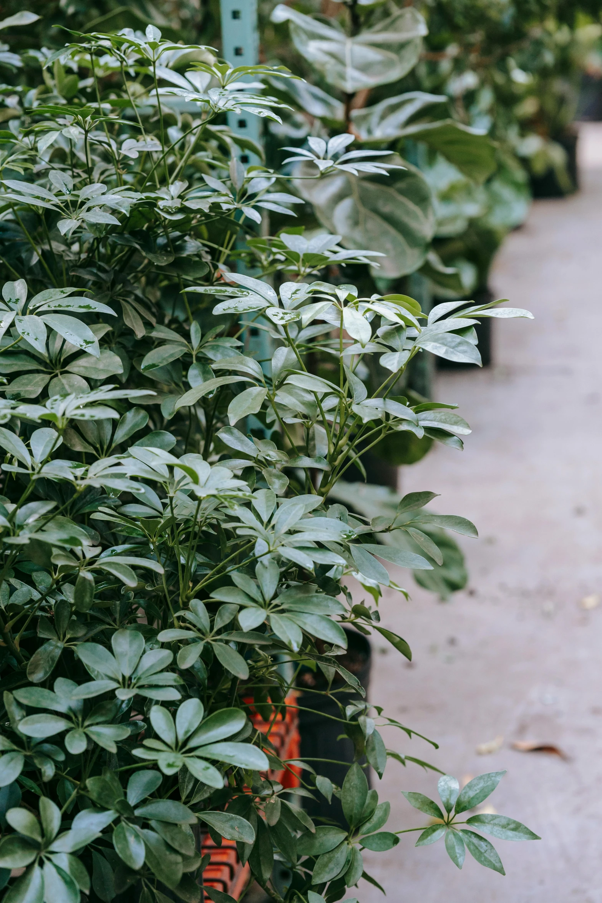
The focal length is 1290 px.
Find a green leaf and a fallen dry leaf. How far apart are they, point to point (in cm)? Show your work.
Green leaf: pixel (357, 50), depth ≈ 223.0 cm
Fallen dry leaf: pixel (539, 747), depth ≈ 233.6 cm
Gap in the image plane ≈ 127.0 cm
Depth gap = 233.6 - 223.0 = 10.6 cm
Straight-line distance = sqrt(gap in the image plane^2 + depth gap^2) = sqrt(127.0^2 + 10.6^2) = 127.4 cm
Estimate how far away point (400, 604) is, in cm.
288.3
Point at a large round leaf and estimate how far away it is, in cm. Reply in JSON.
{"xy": [376, 214], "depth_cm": 205.9}
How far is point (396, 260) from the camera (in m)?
2.020
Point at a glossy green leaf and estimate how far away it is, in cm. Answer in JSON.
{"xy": [502, 827], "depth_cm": 132.0}
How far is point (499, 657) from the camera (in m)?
2.631
